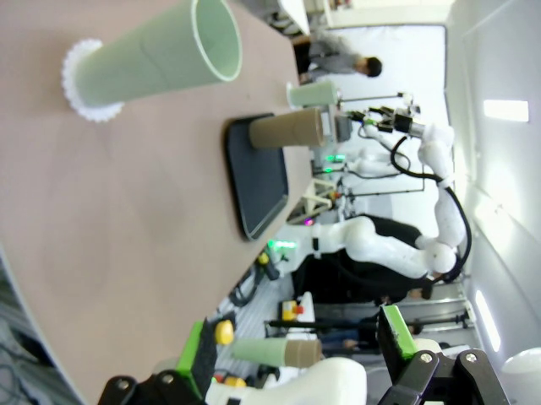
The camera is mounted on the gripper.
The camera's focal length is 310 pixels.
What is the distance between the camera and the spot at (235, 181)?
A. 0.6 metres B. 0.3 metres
A
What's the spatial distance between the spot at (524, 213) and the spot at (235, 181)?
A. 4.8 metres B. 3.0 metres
B
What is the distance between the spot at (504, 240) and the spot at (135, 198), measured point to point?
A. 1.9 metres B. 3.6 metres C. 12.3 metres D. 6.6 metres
B
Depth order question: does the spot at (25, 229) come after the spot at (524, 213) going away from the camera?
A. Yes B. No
B
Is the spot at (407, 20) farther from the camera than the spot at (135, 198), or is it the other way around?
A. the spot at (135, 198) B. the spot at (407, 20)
B
